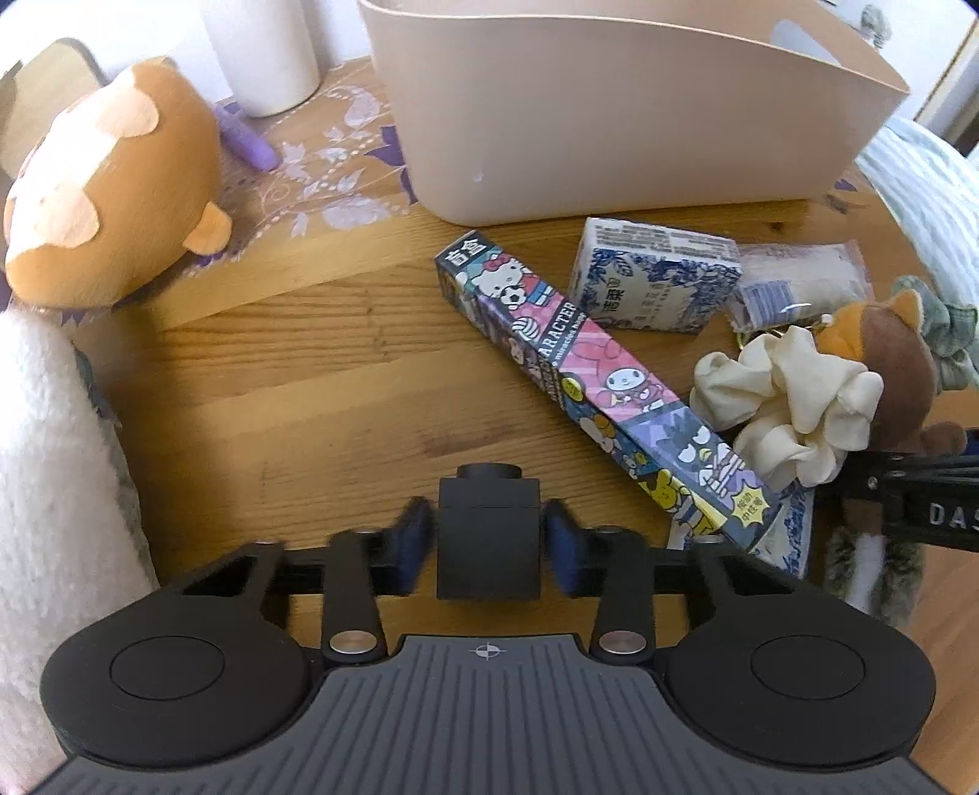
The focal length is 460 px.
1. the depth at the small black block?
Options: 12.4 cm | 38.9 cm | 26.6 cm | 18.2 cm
12.4 cm
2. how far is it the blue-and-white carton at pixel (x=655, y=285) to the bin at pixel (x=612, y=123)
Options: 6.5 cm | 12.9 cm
6.5 cm
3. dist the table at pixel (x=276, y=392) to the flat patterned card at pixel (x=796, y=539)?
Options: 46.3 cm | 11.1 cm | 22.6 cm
22.6 cm
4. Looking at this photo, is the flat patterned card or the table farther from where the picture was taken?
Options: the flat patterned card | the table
the table
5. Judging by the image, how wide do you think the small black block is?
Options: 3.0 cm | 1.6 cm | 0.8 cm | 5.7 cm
3.0 cm
